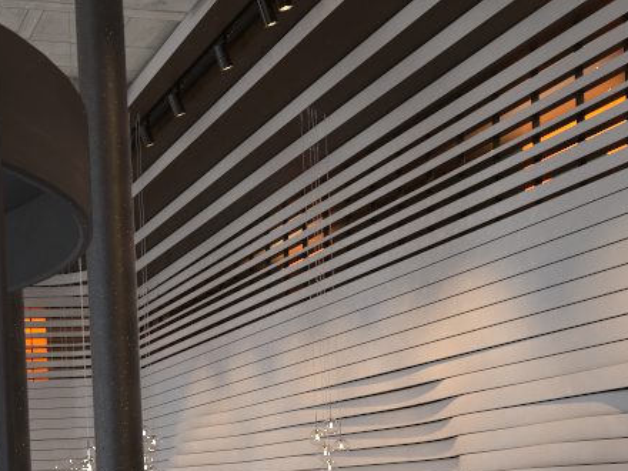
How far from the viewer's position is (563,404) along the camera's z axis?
32.9 ft

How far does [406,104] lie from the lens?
1265 centimetres

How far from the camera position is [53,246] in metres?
4.16

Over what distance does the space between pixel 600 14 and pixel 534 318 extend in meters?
2.33

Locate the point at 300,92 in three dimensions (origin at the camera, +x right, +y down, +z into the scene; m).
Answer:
(-0.16, -1.42, 13.33)

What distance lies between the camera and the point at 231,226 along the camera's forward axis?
17245 millimetres

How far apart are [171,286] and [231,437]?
12.8ft

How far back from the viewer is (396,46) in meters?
11.7

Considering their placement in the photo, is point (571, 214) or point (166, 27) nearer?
point (571, 214)

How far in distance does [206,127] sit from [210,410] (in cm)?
491

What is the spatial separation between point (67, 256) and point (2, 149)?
45.2 inches

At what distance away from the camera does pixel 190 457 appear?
17200 millimetres

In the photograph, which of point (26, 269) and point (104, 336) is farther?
point (104, 336)

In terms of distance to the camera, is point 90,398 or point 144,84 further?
point 90,398

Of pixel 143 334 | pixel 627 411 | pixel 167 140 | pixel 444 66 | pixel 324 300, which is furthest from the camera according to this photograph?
pixel 143 334

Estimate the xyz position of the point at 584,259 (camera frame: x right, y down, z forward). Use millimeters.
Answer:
(2043, 203, 9971)

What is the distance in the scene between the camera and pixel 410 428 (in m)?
13.0

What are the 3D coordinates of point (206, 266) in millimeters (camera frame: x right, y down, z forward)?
(-1548, 433, 18321)

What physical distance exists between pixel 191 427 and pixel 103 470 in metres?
8.73

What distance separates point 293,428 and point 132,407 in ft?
18.9

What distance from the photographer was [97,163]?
9.75 m

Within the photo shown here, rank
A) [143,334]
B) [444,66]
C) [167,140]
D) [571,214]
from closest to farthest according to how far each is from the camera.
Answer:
[571,214] → [444,66] → [167,140] → [143,334]

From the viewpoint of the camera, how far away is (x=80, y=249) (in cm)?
384
